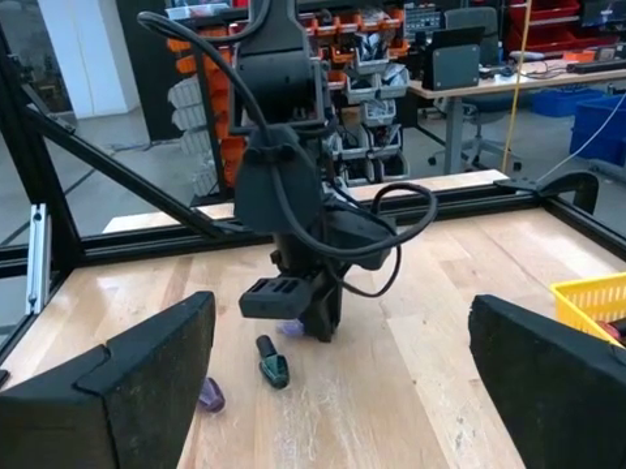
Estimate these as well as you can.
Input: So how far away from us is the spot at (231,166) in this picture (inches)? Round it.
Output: 101 inches
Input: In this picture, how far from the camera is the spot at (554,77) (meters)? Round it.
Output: 2.13 meters
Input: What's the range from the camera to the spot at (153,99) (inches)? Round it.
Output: 168 inches
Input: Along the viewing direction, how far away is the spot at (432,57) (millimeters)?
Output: 2021 millimeters
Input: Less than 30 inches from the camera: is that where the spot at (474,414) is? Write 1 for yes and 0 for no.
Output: 1
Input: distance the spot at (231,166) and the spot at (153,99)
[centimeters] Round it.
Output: 227 centimeters
